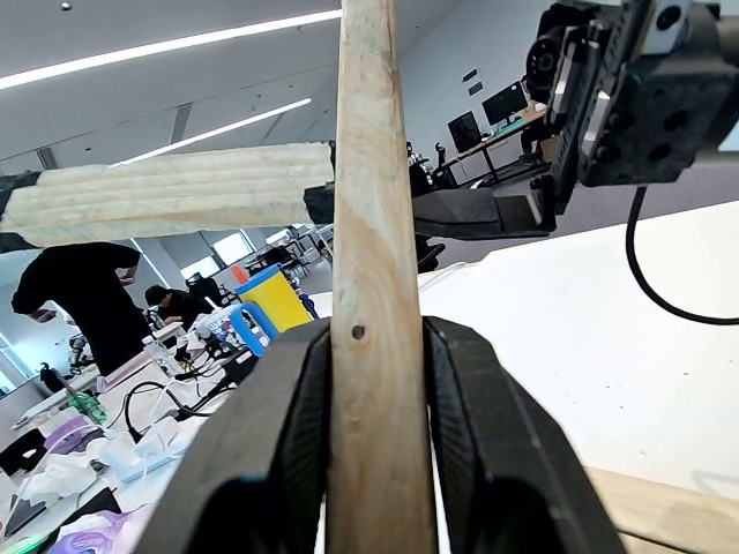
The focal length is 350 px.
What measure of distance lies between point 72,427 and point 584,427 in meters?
1.372

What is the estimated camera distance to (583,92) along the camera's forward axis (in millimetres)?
125

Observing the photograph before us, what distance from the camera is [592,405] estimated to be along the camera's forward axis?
295 mm

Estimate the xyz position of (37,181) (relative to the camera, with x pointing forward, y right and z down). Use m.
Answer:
(0.153, -0.150, -0.053)

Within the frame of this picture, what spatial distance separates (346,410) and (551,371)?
1.098 feet

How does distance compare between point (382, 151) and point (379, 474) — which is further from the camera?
point (382, 151)

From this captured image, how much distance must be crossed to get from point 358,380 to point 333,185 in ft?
0.259

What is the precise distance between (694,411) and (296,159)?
311 millimetres

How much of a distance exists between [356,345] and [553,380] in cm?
32.1

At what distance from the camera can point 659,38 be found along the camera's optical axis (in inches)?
3.74

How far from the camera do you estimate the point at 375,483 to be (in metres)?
0.072

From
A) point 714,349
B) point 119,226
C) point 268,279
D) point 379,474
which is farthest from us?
point 268,279

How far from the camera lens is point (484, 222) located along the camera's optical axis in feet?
0.479

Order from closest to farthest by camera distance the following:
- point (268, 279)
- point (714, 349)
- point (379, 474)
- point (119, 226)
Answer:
point (379, 474) < point (119, 226) < point (714, 349) < point (268, 279)

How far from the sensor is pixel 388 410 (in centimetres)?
7.6

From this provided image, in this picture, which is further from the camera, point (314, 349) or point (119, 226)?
point (119, 226)

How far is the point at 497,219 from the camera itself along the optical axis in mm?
148

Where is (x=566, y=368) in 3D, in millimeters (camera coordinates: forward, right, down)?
(346, 187, 66)

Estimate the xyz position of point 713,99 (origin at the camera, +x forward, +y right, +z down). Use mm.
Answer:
(100, 98, -59)

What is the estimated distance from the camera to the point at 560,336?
0.393m

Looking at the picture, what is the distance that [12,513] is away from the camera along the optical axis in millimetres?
791

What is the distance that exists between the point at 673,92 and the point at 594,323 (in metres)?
0.333

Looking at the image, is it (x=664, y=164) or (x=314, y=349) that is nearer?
(x=314, y=349)
